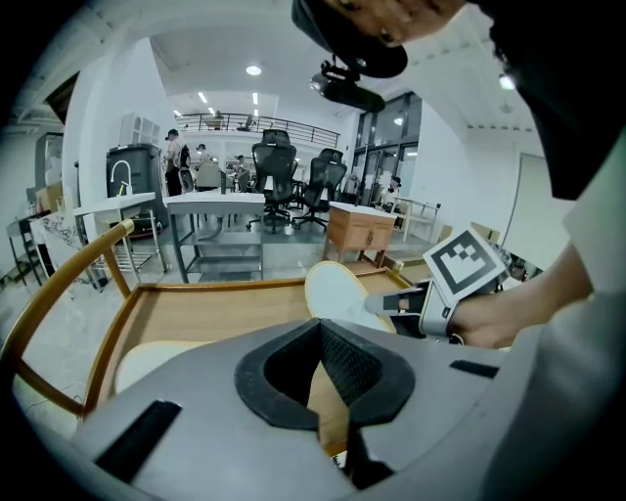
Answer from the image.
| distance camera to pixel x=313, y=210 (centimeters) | 210.0 |
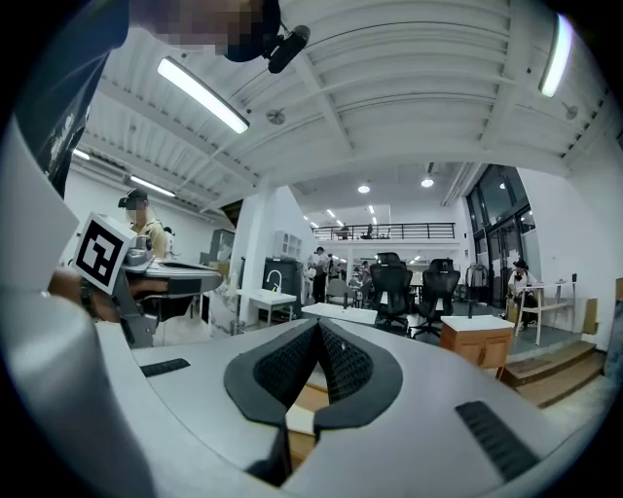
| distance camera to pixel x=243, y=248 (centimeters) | 273.6 |
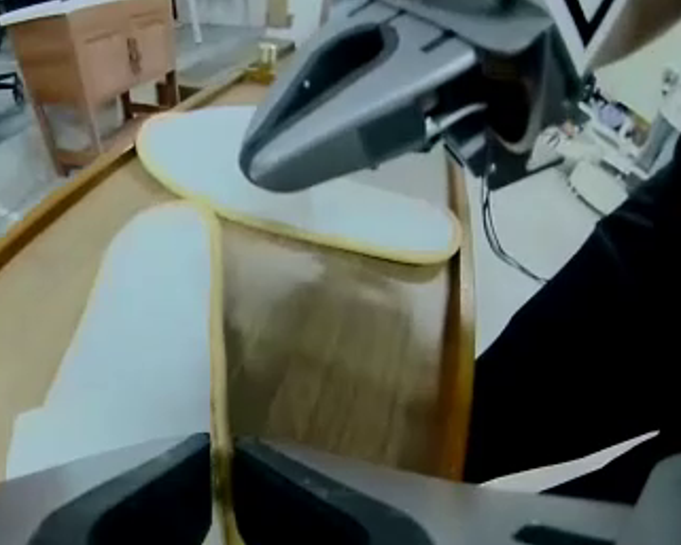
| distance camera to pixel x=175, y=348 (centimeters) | 14.1 |
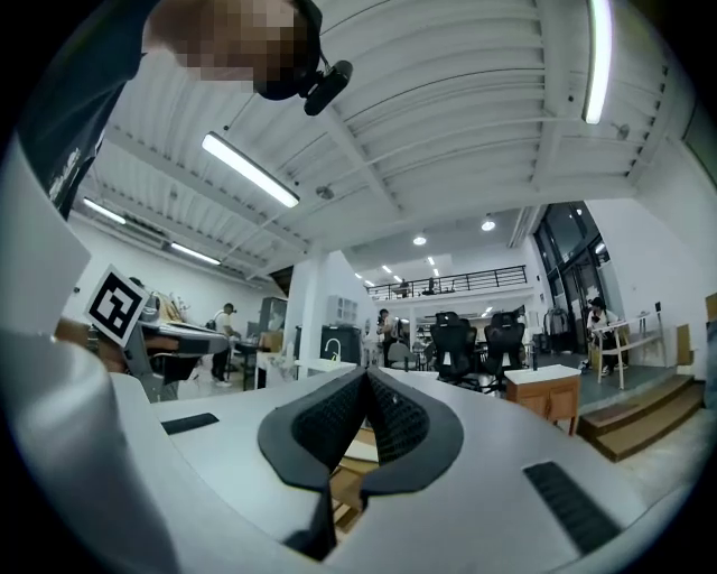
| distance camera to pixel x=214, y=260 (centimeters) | 318.0 |
